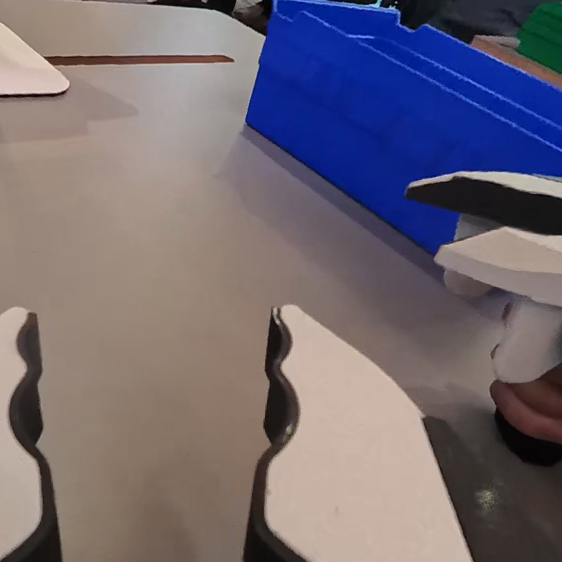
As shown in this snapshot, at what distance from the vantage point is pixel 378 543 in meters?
0.07

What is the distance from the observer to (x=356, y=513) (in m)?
0.07

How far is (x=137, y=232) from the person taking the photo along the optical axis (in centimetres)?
32.3

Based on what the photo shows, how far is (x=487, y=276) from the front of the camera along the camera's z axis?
21.2 centimetres

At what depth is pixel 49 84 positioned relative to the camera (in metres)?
0.43

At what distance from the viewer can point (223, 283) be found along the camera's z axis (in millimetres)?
317

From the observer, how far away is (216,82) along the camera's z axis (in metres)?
0.60

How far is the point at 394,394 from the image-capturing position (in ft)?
0.33
